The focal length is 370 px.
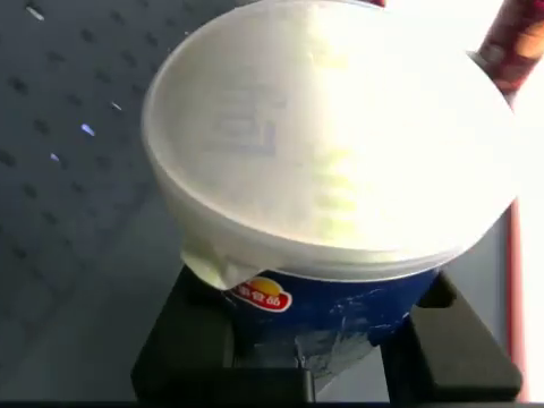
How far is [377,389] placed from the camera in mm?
221

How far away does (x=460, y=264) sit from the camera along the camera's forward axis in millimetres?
273

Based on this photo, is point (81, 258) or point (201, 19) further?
point (201, 19)

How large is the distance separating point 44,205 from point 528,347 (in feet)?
1.071

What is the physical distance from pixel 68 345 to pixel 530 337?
308mm

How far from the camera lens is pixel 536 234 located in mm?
305

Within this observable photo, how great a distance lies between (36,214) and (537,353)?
334 mm

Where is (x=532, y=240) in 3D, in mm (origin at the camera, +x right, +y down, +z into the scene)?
(213, 30, 301)

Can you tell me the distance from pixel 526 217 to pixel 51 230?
36.6cm

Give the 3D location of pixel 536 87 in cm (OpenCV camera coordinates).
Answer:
(31.2, -13.7, 43.6)

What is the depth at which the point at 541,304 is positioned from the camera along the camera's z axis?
0.878 feet

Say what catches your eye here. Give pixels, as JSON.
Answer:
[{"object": "white lid", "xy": [326, 147]}]

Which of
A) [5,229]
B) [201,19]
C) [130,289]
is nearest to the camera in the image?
[5,229]

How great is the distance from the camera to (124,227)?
0.288 metres

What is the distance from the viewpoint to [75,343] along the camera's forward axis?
23.2 cm

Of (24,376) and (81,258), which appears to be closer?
(24,376)

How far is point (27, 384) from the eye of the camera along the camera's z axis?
219mm

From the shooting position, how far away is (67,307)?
24.7 centimetres
